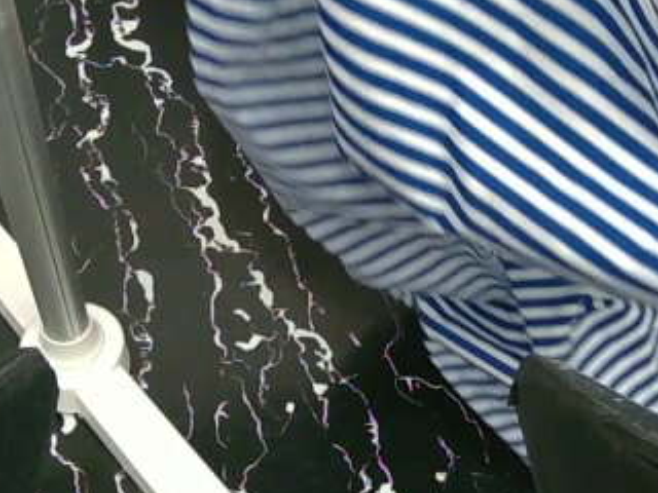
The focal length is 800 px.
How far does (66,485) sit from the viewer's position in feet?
1.34

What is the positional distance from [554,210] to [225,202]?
321 millimetres

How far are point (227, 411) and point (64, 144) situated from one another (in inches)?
9.50

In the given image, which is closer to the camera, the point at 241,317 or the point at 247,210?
the point at 241,317

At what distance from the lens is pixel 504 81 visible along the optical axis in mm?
249

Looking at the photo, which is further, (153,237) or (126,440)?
(153,237)

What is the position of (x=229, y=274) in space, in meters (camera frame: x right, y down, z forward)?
(-0.063, 0.018, 0.502)

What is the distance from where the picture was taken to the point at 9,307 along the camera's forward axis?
451 millimetres

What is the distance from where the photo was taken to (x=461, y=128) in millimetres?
255

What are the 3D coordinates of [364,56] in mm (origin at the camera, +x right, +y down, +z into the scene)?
(11, -59, 252)

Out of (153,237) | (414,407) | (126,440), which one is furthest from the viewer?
(153,237)

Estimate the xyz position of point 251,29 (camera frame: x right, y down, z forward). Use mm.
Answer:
(-26, -73, 271)

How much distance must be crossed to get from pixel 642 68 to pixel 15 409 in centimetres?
19.1

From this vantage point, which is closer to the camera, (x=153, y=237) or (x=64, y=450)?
(x=64, y=450)

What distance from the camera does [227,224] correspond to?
527 mm

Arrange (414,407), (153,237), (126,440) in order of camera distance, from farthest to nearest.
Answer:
(153,237) → (414,407) → (126,440)

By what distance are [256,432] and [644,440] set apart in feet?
1.16

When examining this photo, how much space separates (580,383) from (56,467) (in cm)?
35.6

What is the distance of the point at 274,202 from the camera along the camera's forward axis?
541 millimetres

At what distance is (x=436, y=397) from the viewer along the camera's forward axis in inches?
18.06

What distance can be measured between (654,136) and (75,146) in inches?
16.74

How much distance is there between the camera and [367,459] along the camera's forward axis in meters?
0.43

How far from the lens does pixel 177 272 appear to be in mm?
500
